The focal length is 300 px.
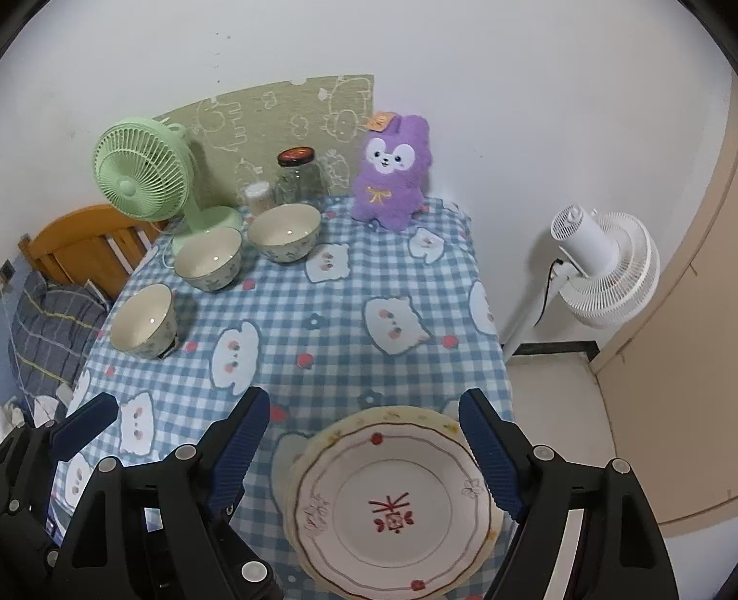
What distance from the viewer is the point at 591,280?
1.740 ft

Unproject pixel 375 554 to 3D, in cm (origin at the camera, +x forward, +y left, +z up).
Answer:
(20.4, -0.7, -24.0)

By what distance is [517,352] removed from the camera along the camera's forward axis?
45.91 inches

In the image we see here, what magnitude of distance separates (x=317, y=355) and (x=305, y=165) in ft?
1.15

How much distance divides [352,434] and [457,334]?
209mm

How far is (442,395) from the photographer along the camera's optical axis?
34.2 cm

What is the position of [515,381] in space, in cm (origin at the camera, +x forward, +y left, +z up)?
(111.1, -61.9, -33.5)

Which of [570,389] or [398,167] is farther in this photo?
[570,389]

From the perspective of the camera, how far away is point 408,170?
0.49m

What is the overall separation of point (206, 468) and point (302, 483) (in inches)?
8.21

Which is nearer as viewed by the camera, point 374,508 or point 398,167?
point 374,508

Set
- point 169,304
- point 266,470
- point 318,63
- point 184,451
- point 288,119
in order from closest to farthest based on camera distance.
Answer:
point 184,451, point 266,470, point 169,304, point 318,63, point 288,119

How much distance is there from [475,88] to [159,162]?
576mm

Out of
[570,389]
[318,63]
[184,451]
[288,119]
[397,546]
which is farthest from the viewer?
[570,389]

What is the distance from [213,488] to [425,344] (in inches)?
13.85

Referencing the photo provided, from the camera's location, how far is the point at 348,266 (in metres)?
0.49

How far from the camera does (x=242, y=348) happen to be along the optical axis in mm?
392

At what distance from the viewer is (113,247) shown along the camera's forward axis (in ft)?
2.28

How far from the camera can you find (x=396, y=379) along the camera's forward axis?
359mm

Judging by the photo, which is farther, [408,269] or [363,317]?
[408,269]

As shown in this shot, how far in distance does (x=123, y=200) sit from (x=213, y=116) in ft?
0.85

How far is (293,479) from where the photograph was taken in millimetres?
242

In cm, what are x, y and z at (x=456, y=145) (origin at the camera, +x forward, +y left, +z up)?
(54.3, -18.2, 32.5)
